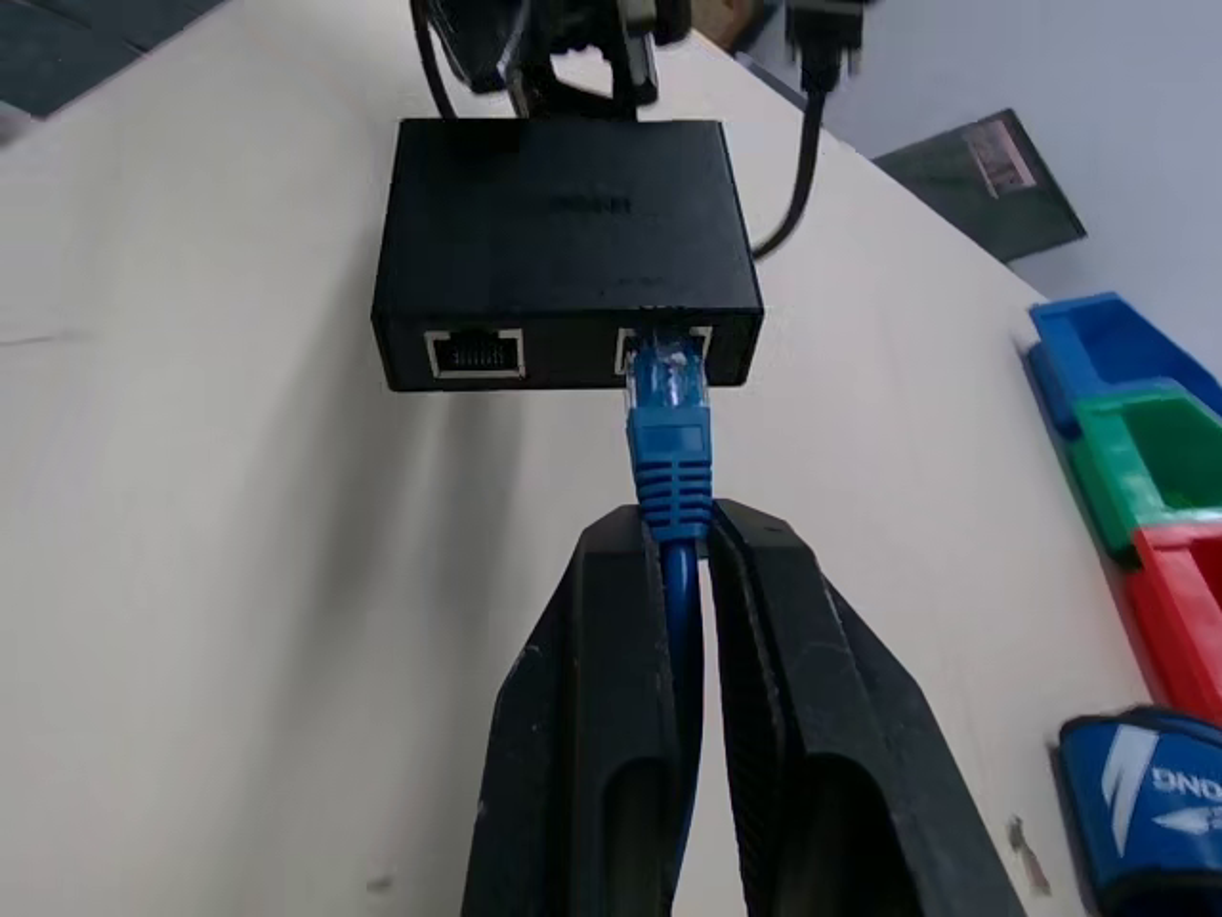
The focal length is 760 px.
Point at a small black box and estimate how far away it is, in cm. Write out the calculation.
Position in the image: (568, 247)
Edge pixels: (380, 255), (747, 255)
Size in the image = 747 - 380 = 367 px
True size ≈ 6.5 cm
Depth = focal length × true size / size in the image = 760 × 6.5 / 367 = 13.5 cm
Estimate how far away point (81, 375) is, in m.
0.184
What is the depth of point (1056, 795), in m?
0.322
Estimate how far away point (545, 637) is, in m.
0.076
